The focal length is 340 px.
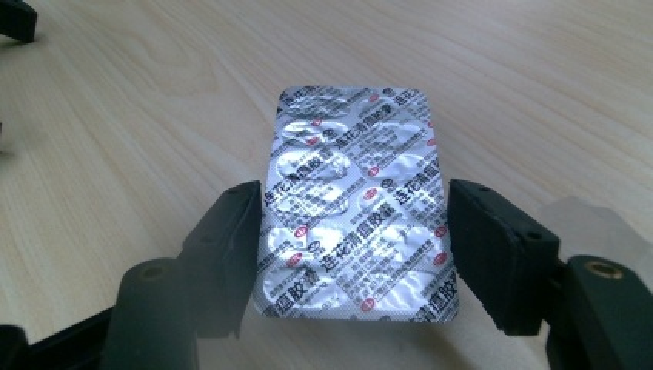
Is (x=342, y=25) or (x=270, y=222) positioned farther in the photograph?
(x=342, y=25)

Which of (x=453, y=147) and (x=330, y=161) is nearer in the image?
(x=330, y=161)

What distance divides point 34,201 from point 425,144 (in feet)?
0.552

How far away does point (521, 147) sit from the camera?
14.5cm

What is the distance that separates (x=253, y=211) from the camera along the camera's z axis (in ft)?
0.276

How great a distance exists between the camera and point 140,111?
0.173 meters

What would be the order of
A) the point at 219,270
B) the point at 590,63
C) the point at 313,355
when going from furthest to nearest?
the point at 590,63 > the point at 313,355 > the point at 219,270

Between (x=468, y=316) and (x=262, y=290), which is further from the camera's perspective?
(x=468, y=316)

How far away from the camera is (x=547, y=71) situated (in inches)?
6.62

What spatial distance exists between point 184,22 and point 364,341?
21.4cm

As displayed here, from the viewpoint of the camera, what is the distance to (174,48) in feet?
0.654

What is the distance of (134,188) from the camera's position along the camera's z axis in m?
0.148

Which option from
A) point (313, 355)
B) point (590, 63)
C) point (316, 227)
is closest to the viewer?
point (316, 227)

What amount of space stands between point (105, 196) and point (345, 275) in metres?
0.124

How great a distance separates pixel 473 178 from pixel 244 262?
4.09 inches

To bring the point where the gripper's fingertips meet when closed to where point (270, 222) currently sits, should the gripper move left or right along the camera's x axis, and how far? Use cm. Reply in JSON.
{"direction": "left", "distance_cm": 2.3}

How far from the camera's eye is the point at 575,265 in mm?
61

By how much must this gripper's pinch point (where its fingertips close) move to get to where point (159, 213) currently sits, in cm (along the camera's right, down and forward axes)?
(-7.9, 0.6, 2.8)

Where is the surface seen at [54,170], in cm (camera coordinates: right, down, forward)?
(-12.8, -0.7, 15.7)

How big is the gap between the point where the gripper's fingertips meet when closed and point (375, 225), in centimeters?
2.8

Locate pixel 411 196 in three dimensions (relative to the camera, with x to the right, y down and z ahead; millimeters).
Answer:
(23, 3, 89)

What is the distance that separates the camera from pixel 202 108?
0.561 ft

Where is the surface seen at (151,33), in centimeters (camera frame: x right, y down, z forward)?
(-11.0, -9.6, 21.0)

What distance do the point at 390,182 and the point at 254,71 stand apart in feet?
0.407

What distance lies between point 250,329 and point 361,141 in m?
0.073

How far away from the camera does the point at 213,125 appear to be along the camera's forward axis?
165mm

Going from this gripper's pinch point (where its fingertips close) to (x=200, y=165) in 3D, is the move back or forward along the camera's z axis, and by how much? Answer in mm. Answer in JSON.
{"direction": "forward", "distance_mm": 40}
